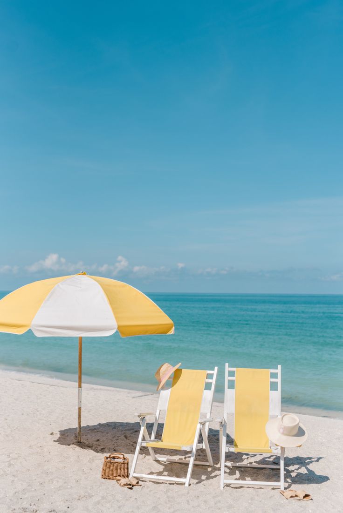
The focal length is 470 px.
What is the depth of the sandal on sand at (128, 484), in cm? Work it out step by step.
Edges: (117, 483), (139, 482)
True size ≈ 20.3 cm
Size in pixels = √((139 − 117)² + (483 − 482)²) = 22 px
Depth = focal length × true size / size in pixels = 470 × 20.3 / 22 = 433.7 cm
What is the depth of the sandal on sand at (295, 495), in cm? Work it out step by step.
Edges: (280, 493), (311, 495)
True size ≈ 27.1 cm
Size in pixels = √((311 − 280)² + (495 − 493)²) = 31 px
Depth = focal length × true size / size in pixels = 470 × 27.1 / 31 = 410.9 cm
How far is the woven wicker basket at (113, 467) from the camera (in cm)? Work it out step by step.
Edges: (102, 467), (128, 467)
True size ≈ 25.7 cm
Size in pixels = 128 − 102 = 26 px
Depth = focal length × true size / size in pixels = 470 × 25.7 / 26 = 464.6 cm
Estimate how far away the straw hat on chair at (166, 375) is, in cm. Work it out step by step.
Edges: (180, 362), (157, 391)
True size ≈ 39.3 cm
Size in pixels = √((180 − 157)² + (391 − 362)²) = 37 px
Depth = focal length × true size / size in pixels = 470 × 39.3 / 37 = 499.2 cm
